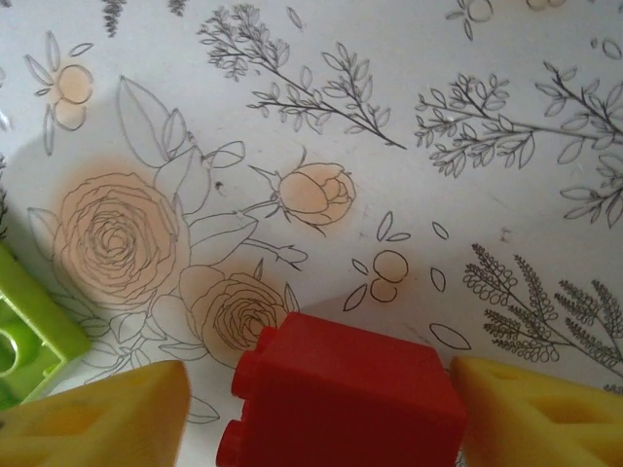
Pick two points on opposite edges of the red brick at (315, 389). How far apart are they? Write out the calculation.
Physical span ≈ 4.5 cm
Edge pixels: (232, 389), (454, 389)
Span in the image = 454 − 232 = 222 px
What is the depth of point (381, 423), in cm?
6.7
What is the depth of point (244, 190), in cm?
9.8
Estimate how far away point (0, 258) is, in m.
0.101
